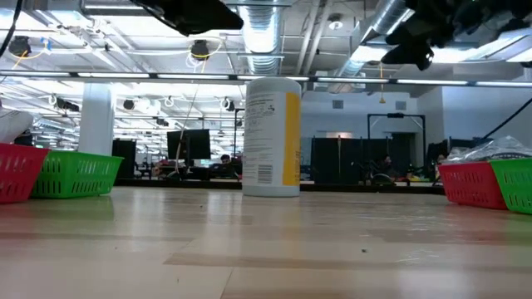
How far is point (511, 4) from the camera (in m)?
0.400
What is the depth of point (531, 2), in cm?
39.0
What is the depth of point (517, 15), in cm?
41.7
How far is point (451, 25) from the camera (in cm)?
40.2
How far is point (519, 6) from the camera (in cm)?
40.8
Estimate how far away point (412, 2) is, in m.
0.460
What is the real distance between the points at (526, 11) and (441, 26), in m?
0.147
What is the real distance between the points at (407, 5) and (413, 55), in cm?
9.2
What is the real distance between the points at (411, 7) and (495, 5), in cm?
11.5
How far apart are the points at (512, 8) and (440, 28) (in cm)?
15.1
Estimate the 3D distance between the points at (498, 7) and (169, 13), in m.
0.473
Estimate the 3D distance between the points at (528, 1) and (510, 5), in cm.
1.9
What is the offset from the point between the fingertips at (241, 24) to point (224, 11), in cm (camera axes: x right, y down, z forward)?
-2.1, -0.9, -1.8
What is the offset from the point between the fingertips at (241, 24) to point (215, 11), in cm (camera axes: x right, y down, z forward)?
-3.1, -0.7, -2.2
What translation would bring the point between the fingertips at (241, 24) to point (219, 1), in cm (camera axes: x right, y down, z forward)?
-2.6, -1.9, -2.4
